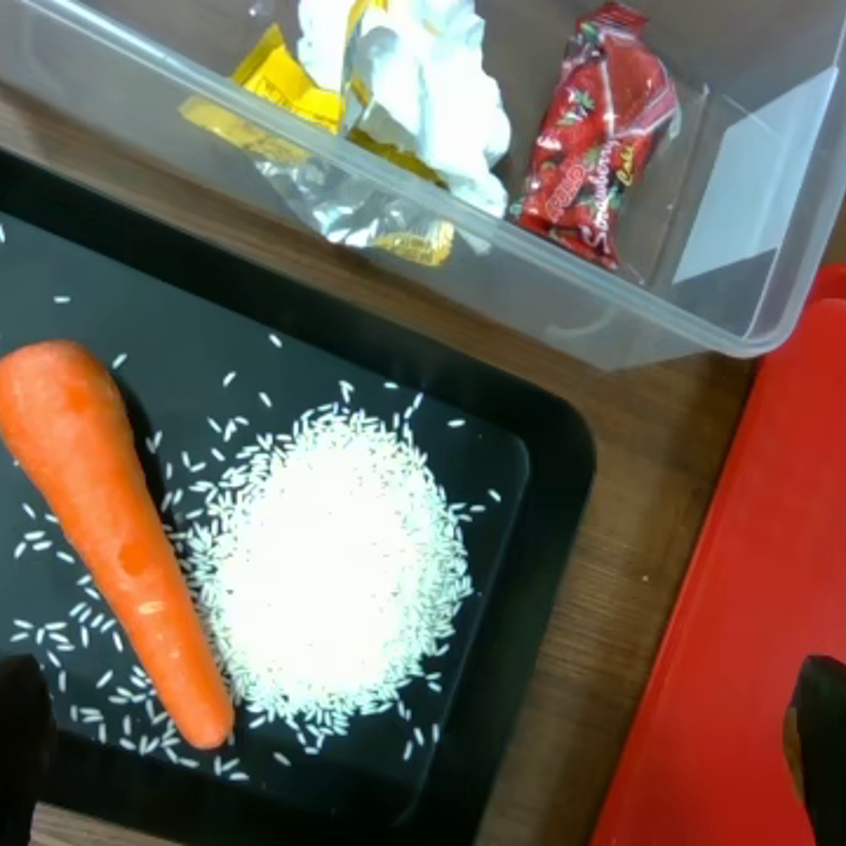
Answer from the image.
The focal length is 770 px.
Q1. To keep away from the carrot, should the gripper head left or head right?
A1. Right.

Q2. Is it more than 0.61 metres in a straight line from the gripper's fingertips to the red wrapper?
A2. No.

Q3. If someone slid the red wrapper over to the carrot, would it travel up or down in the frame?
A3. Down.

